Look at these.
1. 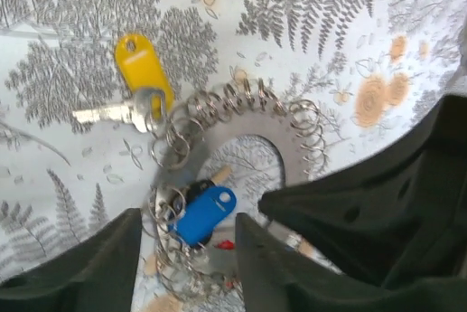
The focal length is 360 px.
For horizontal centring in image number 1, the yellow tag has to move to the right.
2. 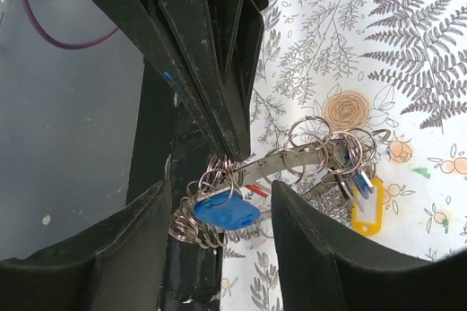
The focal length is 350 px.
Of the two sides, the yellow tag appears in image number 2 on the right.
